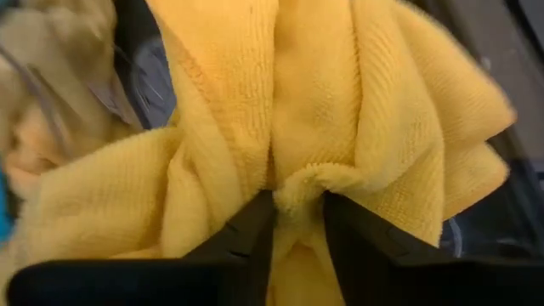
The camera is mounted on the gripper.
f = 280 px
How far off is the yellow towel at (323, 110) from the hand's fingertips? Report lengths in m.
0.04 meters.
